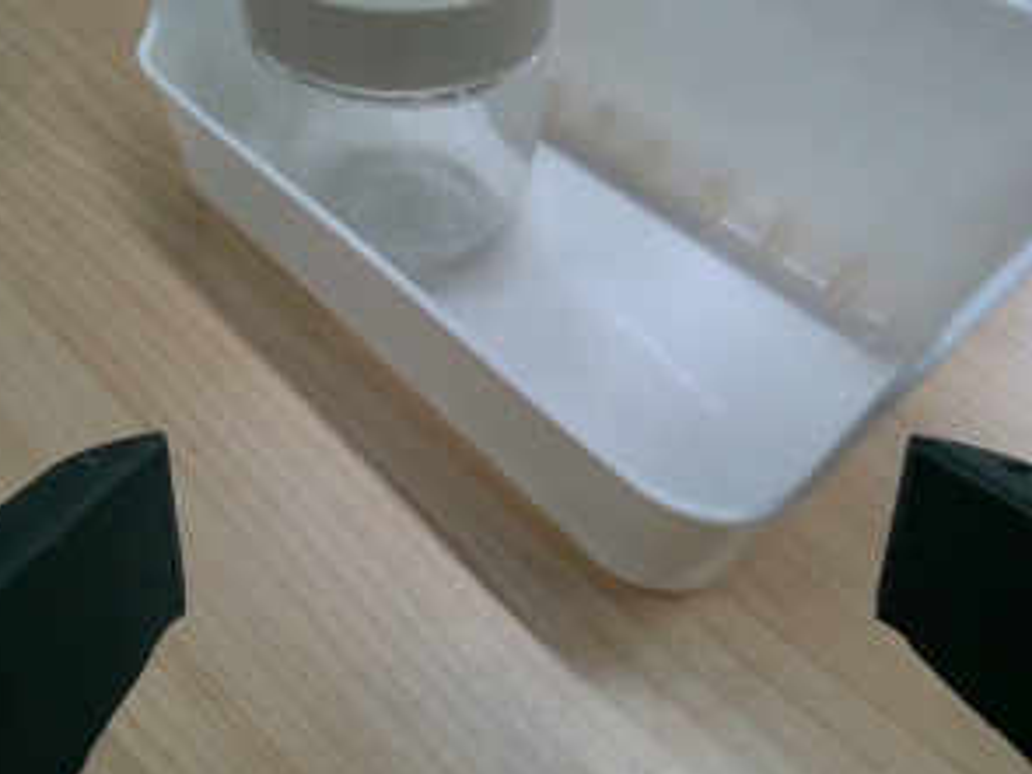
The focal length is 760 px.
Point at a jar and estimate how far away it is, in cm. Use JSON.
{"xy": [404, 78], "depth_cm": 17.1}
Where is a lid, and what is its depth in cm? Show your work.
Position in the image: (372, 43)
Opposite edges: (257, 45), (540, 45)
Size in pixels = 540 - 257 = 283 px
Actual size ≈ 6.7 cm
Distance = focal length × actual size / size in pixels = 760 × 6.7 / 283 = 18.0 cm
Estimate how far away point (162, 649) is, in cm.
16.8
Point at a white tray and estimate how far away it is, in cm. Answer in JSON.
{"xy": [823, 162], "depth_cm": 22.1}
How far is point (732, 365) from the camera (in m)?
0.224
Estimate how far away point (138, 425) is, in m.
0.204
